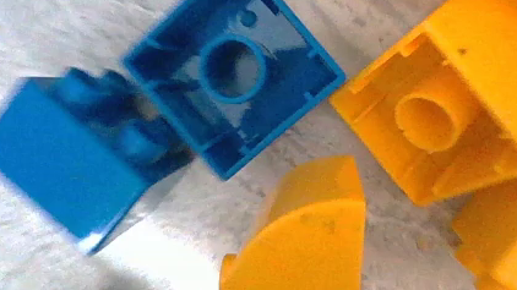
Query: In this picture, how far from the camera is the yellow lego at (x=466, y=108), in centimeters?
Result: 9 centimeters
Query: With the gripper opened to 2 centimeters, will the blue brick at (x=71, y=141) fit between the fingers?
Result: no
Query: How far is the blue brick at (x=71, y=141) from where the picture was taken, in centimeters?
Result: 9 centimeters
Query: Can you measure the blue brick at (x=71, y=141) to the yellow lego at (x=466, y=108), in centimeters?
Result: 7 centimeters
